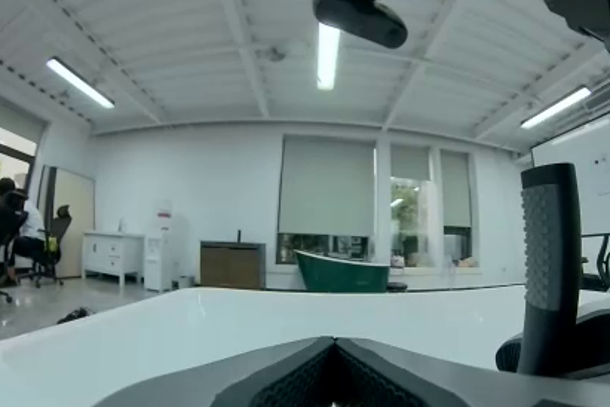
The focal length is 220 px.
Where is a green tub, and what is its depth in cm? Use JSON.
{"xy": [352, 277], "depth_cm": 262.9}
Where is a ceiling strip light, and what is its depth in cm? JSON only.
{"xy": [330, 52], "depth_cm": 180.8}
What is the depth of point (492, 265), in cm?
359.1
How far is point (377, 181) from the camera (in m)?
3.542
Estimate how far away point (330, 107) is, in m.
3.223
